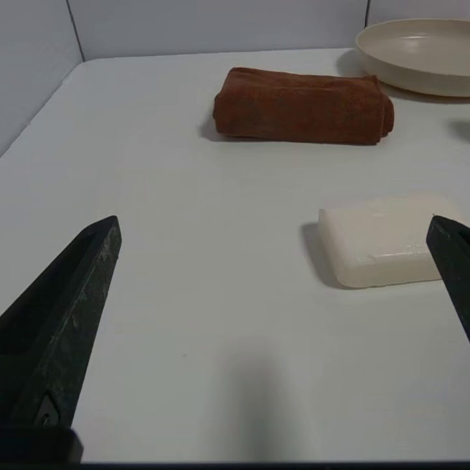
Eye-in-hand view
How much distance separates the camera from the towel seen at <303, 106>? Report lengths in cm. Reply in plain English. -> Relative to the camera, the towel seen at <303, 106> sits at a depth of 37.5 centimeters.
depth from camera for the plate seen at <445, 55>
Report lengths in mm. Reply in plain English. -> The camera sees the plate seen at <445, 55> at a depth of 525 millimeters.
